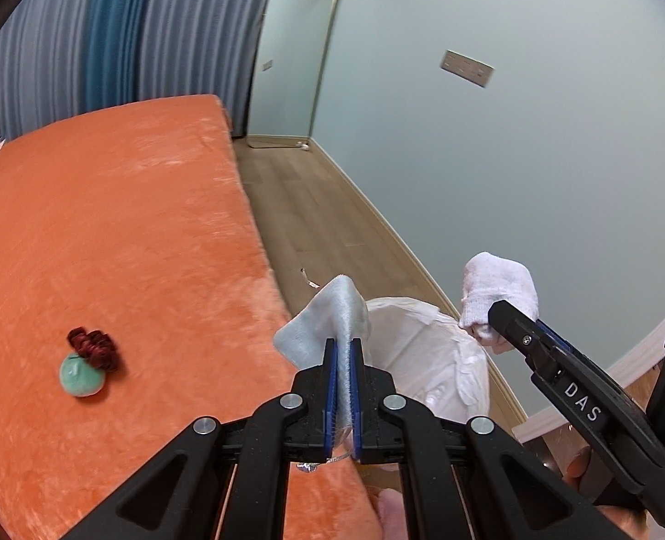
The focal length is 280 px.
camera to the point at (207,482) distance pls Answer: Approx. 4.5 centimetres.
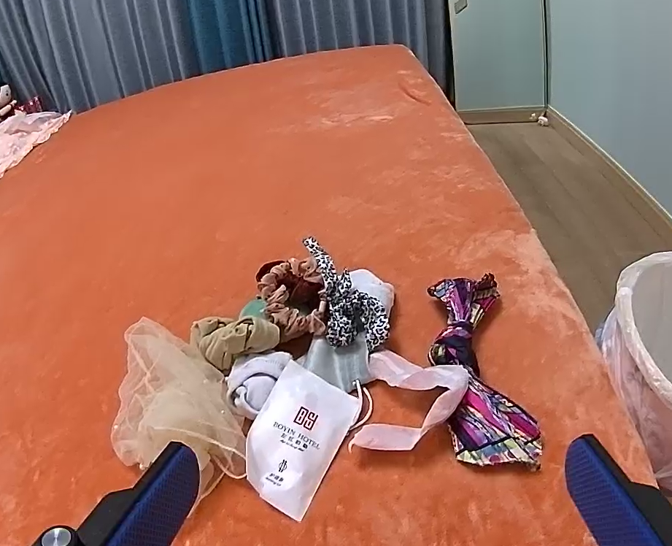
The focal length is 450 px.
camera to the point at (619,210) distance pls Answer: Approx. 135.2 centimetres.
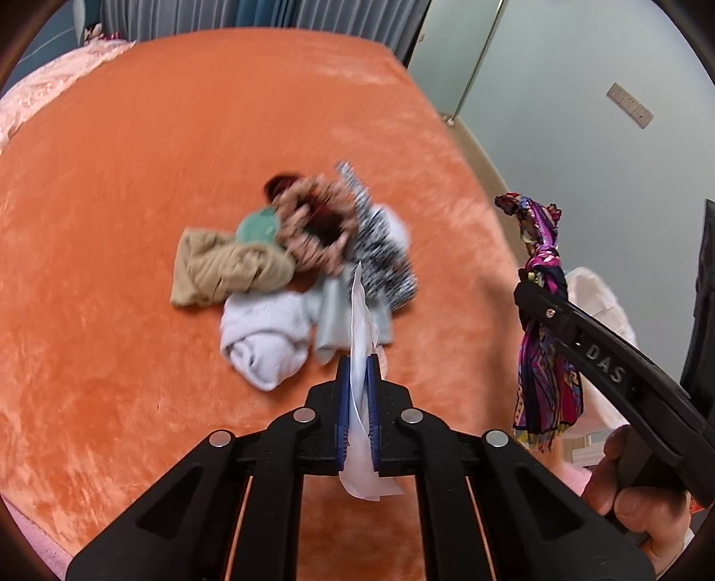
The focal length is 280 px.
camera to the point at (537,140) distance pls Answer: Approx. 103.3 centimetres.
